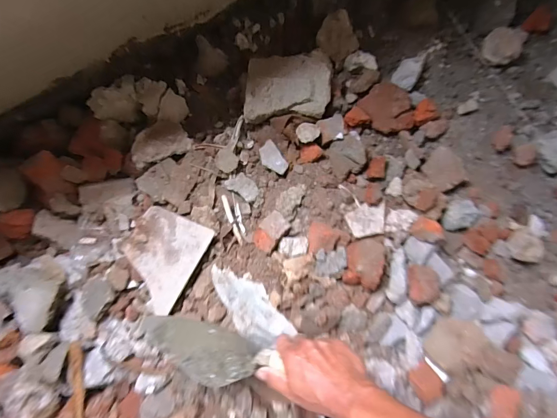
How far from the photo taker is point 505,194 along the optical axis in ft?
2.380

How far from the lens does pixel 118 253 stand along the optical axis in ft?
2.090

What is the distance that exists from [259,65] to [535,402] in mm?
746

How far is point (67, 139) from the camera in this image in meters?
0.696

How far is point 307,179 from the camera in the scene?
668 mm

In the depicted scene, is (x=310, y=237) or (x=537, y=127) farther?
(x=537, y=127)

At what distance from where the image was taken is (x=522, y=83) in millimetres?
755

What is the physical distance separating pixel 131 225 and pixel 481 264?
0.667 m

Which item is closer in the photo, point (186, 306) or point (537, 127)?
point (186, 306)

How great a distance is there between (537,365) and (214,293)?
0.602 metres

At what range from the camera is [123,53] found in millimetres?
646

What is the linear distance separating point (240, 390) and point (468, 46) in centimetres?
78.3

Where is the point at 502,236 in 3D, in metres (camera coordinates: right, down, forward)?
(0.440, 0.055, 0.712)

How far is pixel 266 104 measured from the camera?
0.647 m

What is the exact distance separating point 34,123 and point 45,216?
0.169 m

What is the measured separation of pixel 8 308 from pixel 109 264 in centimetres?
18.8

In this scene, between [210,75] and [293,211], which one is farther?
[210,75]

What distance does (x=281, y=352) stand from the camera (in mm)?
443

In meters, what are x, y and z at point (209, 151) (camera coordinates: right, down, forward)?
(-0.123, -0.103, 0.650)

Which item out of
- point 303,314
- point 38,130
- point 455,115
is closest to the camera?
point 303,314

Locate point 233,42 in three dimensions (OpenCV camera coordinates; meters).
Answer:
(-0.090, -0.333, 0.726)

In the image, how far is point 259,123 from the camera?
680 millimetres

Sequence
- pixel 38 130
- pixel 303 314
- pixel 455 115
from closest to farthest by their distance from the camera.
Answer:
pixel 303 314
pixel 38 130
pixel 455 115
